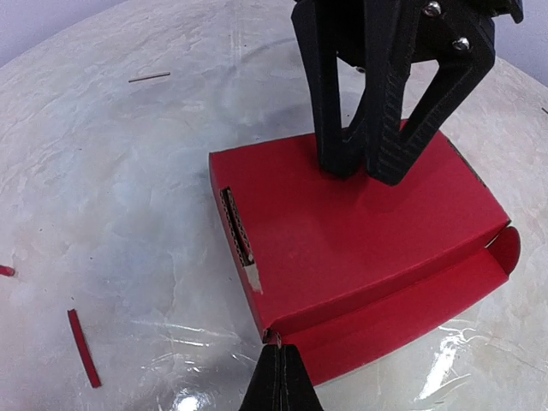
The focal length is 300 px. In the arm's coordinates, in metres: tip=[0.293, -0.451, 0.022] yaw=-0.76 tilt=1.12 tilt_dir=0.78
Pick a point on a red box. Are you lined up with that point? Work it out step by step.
Red box: pixel (356, 265)
Going straight down, the gripper lands at: (276, 361)
Error right in the image: about 0.027 m
Error up in the image: about 0.028 m
Image right, in the arm's axes = (cos(yaw), sin(yaw)) = (cos(-0.76), sin(-0.76)) = (0.725, -0.689)
Image up, in the arm's axes = (-sin(yaw), cos(yaw)) = (0.689, 0.725)
Move = error right * image right + error up * image up = 0.027 * (0.725, -0.689) + 0.028 * (0.689, 0.725) = (0.039, 0.002) m
New position = tip + move = (0.293, -0.451) + (0.039, 0.002) = (0.332, -0.449) m
Distance to move = sqrt(0.039^2 + 0.002^2) = 0.039 m
Lined up (within 0.02 m)? 0.039 >= 0.02, so no
